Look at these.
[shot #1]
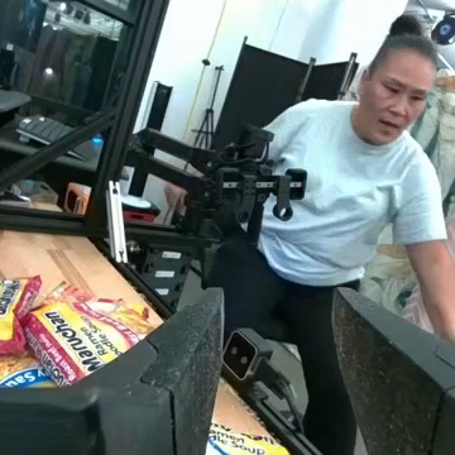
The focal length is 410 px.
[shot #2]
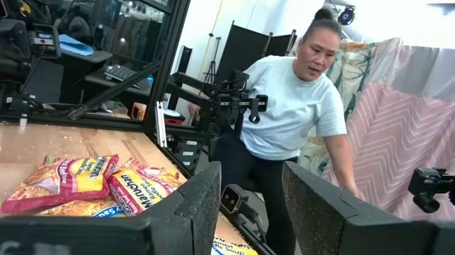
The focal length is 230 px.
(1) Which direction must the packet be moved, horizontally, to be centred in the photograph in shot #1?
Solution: right
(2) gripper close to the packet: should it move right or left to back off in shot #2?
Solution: right
